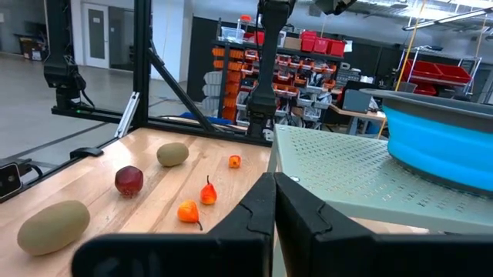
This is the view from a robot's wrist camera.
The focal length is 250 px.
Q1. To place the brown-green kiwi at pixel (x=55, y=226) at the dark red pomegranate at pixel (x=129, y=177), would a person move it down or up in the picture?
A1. up

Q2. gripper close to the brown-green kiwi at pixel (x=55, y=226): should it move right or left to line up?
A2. left

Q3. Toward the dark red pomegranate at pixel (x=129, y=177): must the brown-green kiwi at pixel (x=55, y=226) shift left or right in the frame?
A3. right

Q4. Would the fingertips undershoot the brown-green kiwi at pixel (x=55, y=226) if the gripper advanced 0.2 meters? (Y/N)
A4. N

